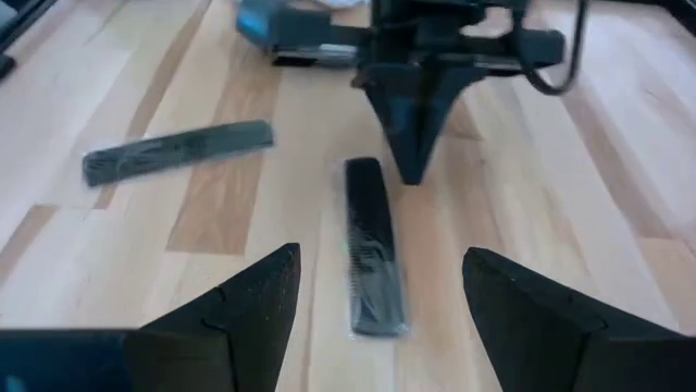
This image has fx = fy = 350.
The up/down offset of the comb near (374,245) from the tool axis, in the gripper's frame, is 5 centimeters down.
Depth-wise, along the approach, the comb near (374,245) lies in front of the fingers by 10 centimeters.
